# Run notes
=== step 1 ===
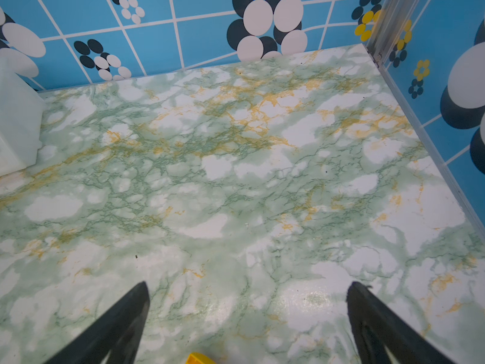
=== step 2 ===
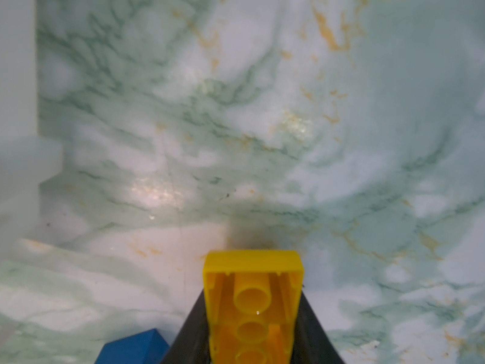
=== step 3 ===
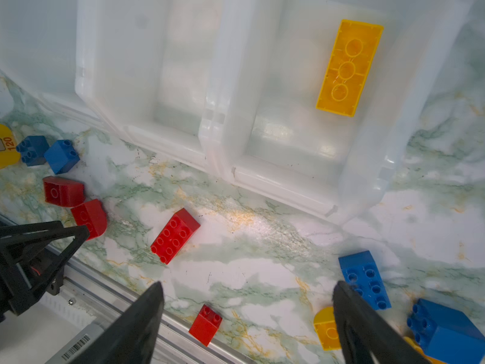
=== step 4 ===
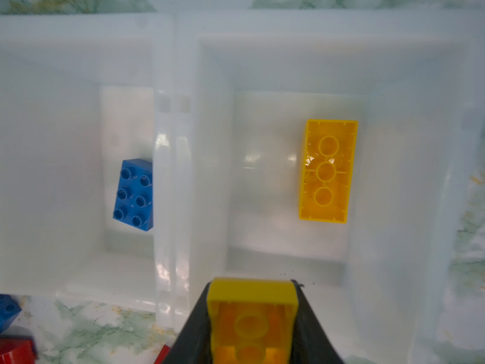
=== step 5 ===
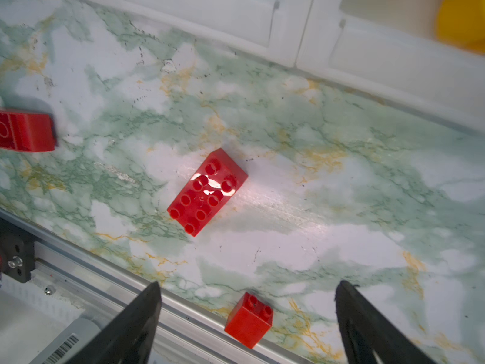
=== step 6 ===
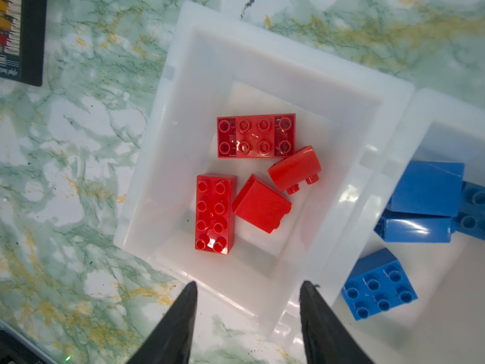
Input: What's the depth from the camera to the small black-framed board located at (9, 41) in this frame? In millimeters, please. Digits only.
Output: 211
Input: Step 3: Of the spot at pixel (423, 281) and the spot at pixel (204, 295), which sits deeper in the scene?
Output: spot at pixel (204, 295)
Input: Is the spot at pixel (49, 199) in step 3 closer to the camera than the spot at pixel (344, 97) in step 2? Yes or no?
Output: No
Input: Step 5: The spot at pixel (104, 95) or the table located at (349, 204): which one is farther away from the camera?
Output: spot at pixel (104, 95)
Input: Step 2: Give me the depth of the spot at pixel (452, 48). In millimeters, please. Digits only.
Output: 62
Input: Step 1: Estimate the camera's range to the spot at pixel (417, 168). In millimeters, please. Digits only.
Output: 274
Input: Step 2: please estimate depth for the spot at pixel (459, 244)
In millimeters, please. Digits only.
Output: 92
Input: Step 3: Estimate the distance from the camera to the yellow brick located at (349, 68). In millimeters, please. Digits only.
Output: 160
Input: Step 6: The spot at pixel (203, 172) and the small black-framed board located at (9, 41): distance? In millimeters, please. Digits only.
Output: 237
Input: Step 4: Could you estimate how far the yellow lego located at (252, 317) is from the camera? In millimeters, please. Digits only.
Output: 76
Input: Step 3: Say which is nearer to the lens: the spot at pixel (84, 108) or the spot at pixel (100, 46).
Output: spot at pixel (100, 46)
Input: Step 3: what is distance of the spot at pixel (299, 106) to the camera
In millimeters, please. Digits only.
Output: 197
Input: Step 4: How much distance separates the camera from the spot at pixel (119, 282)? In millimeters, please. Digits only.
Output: 167
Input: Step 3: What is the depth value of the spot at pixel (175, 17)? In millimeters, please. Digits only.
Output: 215
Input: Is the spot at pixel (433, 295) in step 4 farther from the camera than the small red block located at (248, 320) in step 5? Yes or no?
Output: No
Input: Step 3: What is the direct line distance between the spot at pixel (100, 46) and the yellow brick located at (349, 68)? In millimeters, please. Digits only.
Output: 206
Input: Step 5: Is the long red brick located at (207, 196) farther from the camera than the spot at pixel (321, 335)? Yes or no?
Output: No
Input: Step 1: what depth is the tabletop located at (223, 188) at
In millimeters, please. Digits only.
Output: 290
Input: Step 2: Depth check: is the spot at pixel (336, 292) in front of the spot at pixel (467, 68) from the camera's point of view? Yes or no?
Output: No
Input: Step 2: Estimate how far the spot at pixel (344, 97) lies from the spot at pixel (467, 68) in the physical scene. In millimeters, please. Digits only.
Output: 40
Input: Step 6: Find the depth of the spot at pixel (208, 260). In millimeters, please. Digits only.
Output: 186
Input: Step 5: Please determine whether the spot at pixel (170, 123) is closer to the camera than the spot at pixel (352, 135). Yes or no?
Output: No
